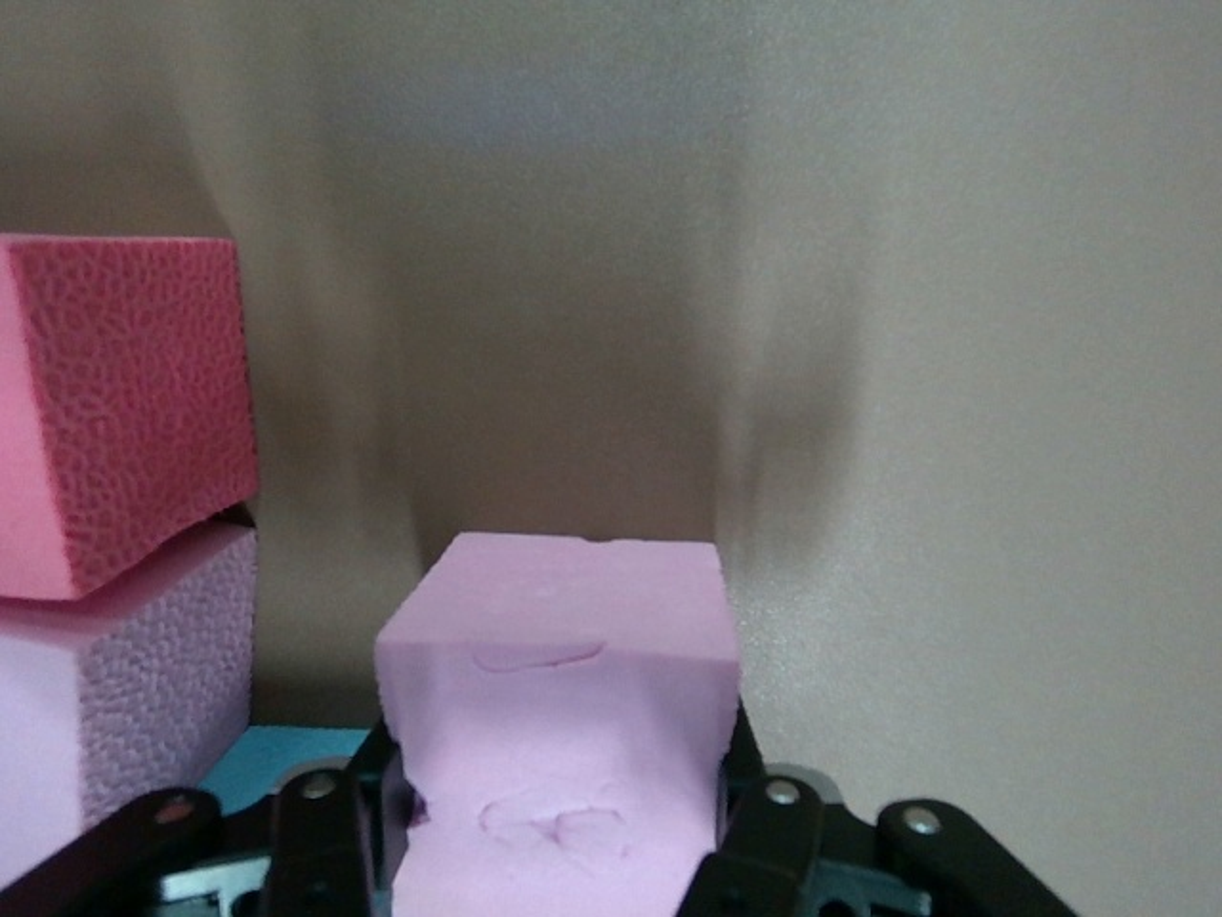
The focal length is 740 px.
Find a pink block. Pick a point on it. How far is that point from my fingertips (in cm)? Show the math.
Where the fingertips would meet: pixel (570, 746), depth: about 16.4 cm
Pink block: pixel (125, 392), depth: about 13.2 cm
Forward = object depth - fingertip depth = 13.2 - 16.4 = -3.2 cm
Right of the fingertips: about -7.8 cm
Down from the fingertips: about -7.6 cm
Total distance = sqrt(forward^2 + right^2 + down^2) = sqrt((-3.2)^2 + (-7.8)^2 + (-7.6)^2) = 11.4 cm
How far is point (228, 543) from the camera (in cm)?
17.1
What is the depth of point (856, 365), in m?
0.161
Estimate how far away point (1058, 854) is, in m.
0.191
